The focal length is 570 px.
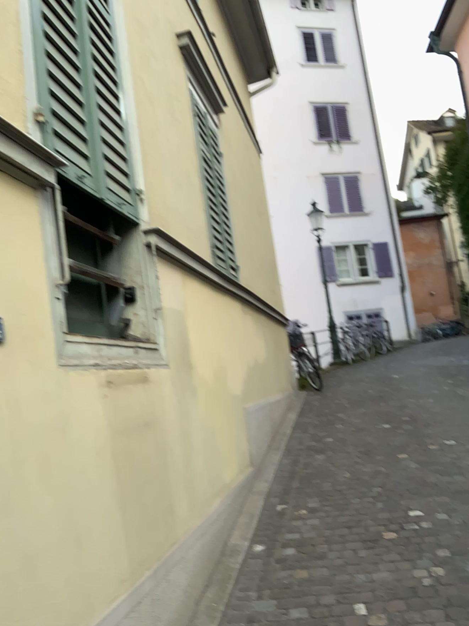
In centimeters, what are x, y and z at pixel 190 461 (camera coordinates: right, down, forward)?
(-25, 84, 328)

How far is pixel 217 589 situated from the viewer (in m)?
3.10

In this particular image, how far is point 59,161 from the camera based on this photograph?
2.33 metres

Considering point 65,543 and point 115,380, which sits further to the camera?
point 115,380

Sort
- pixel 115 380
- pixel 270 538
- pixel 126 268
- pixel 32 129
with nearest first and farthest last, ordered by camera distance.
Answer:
1. pixel 32 129
2. pixel 115 380
3. pixel 126 268
4. pixel 270 538

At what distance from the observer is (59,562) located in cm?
178

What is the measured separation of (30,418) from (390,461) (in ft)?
12.3

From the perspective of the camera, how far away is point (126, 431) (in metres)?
2.46

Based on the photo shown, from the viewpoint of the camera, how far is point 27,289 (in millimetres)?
1906

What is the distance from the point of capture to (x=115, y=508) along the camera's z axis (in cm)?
223

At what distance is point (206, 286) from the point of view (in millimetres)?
4439

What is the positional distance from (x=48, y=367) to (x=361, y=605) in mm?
1924

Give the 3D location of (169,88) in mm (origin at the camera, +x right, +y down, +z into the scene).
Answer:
(-493, -1685, 4293)

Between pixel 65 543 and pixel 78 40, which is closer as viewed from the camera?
pixel 65 543

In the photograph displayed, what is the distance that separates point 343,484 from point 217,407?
1202 millimetres

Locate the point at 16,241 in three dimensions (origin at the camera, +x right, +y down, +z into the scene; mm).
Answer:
(-721, -237, 1893)

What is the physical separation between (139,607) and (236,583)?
108cm

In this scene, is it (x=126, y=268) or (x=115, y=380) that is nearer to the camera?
(x=115, y=380)

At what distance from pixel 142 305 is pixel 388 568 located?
193 cm

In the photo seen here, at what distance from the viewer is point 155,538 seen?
101 inches

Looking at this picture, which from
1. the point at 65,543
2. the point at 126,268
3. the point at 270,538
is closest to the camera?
the point at 65,543

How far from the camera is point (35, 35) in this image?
7.49 feet

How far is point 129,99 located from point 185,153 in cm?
116
